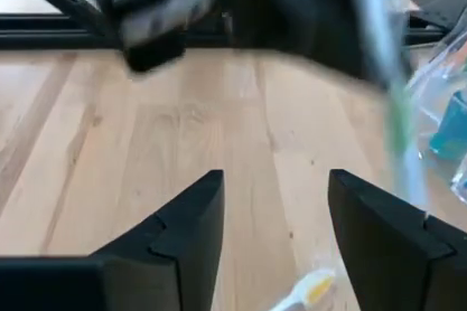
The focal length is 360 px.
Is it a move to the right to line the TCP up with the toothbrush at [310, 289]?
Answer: yes
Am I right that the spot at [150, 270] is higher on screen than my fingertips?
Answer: no
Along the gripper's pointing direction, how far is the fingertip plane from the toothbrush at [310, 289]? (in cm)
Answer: 10.0cm
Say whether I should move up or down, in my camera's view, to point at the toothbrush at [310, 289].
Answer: down
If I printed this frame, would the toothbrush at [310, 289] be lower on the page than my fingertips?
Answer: yes
